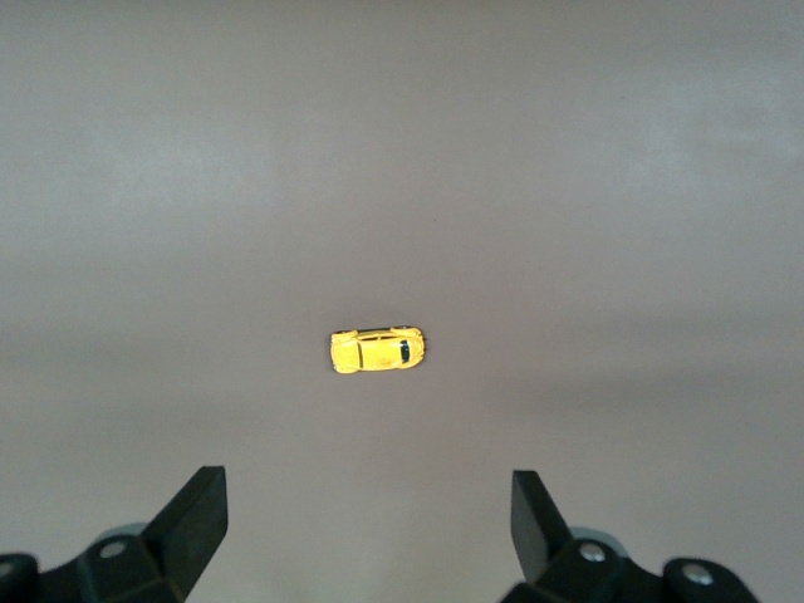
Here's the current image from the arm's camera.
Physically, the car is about 10.4 centimeters in length.
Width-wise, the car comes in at 4.5 centimeters.
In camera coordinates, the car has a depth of 53.2 centimeters.
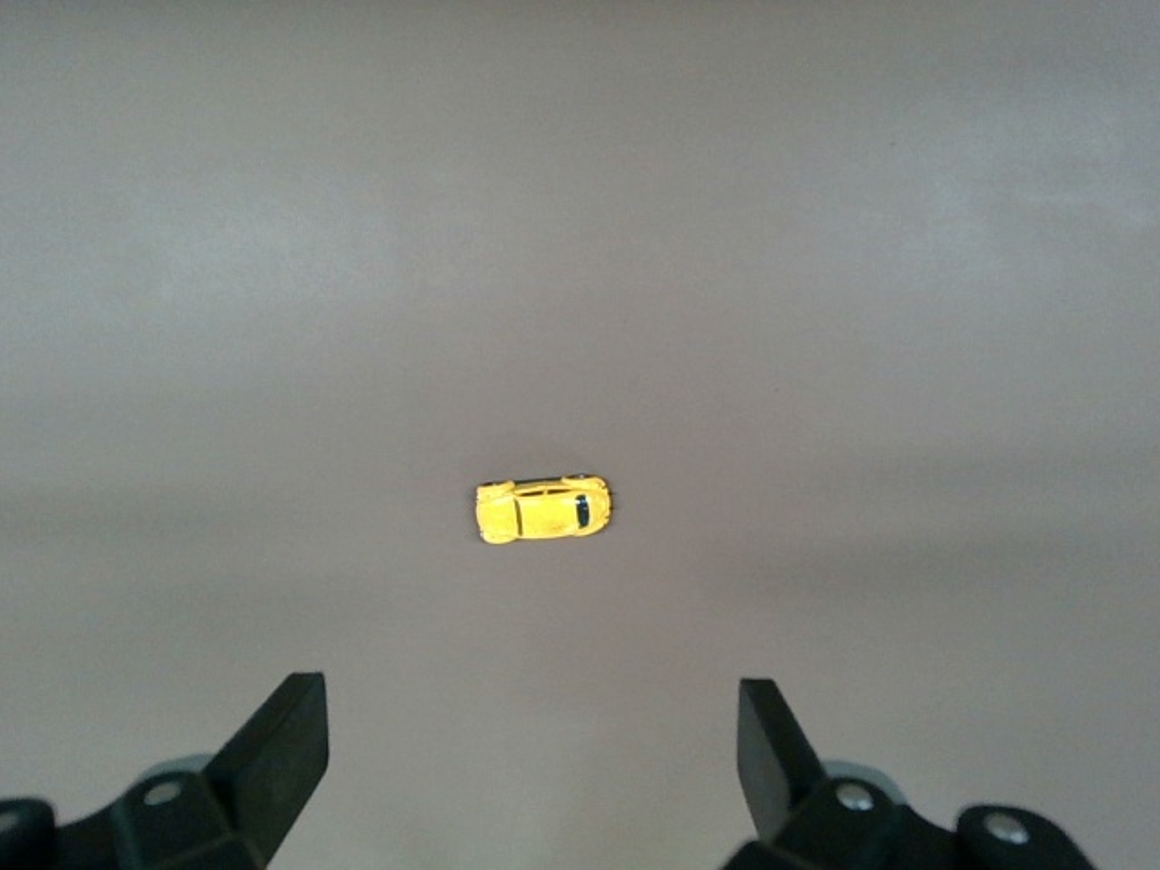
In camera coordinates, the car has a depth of 53.3 centimeters.
